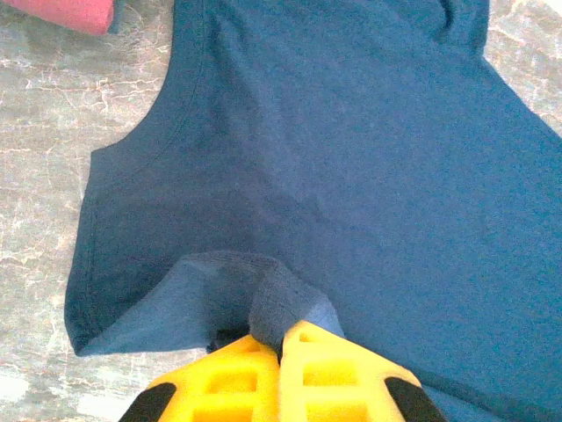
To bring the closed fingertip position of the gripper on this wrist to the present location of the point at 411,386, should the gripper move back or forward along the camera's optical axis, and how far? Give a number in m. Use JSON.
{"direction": "back", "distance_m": 0.034}

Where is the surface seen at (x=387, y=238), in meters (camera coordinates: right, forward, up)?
(0.103, 0.319, -0.025)

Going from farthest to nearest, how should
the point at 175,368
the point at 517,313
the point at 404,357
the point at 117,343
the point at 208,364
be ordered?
the point at 517,313 > the point at 404,357 > the point at 175,368 > the point at 117,343 > the point at 208,364

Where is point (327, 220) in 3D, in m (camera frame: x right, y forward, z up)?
(0.044, 0.299, -0.007)

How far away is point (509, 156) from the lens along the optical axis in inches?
14.34

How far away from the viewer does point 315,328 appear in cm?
8.6

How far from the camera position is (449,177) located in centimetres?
34.0

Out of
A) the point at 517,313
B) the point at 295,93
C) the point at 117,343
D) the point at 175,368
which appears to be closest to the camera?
the point at 117,343

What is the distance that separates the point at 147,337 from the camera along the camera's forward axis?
221 mm

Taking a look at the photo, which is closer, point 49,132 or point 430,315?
point 49,132

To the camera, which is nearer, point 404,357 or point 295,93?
point 295,93

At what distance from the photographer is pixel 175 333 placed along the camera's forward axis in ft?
0.689

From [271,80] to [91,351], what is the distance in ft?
0.793

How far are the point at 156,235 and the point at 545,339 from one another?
0.435 m

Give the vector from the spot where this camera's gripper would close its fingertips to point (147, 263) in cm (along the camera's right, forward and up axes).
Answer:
(-9.6, 16.0, -0.3)

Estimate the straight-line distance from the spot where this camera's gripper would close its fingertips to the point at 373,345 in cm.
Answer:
25.6

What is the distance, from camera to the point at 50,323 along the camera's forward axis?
236mm

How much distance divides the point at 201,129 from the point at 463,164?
258 millimetres

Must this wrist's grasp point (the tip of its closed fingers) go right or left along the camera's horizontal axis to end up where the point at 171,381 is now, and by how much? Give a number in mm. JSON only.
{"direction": "left", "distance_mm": 21}

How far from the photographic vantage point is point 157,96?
254 mm

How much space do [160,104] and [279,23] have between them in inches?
4.69

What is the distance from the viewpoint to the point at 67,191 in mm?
238

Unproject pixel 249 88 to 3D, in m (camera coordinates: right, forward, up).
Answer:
(-0.021, 0.276, 0.099)

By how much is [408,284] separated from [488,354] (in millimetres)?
133

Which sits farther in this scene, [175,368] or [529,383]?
[529,383]

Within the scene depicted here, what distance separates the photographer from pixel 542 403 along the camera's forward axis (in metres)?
0.388

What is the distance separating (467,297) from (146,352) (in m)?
0.308
